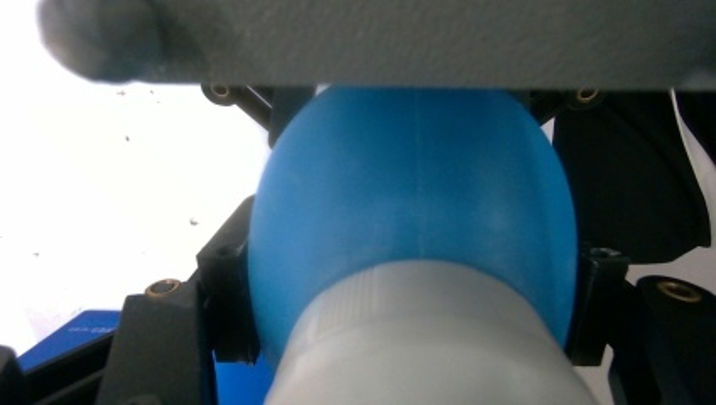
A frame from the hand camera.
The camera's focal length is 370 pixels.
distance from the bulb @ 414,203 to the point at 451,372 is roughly 1.1 in
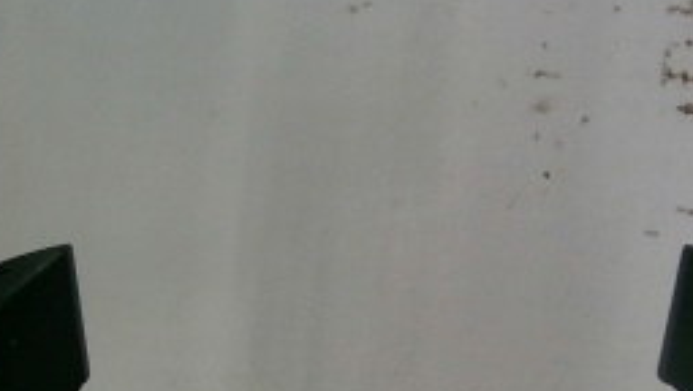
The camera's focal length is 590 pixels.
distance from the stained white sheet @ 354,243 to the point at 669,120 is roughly 4.4 in
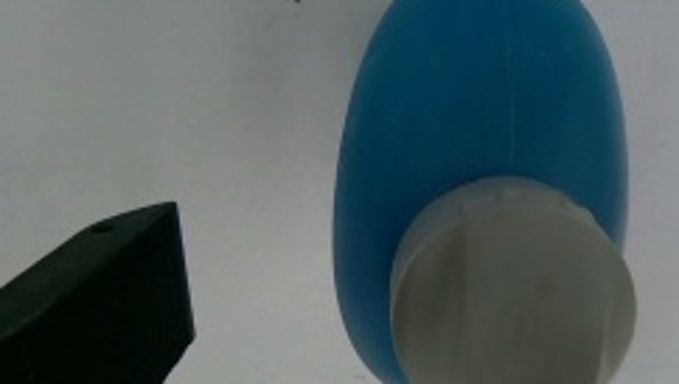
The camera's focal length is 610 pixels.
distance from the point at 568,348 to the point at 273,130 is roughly 8.0 in
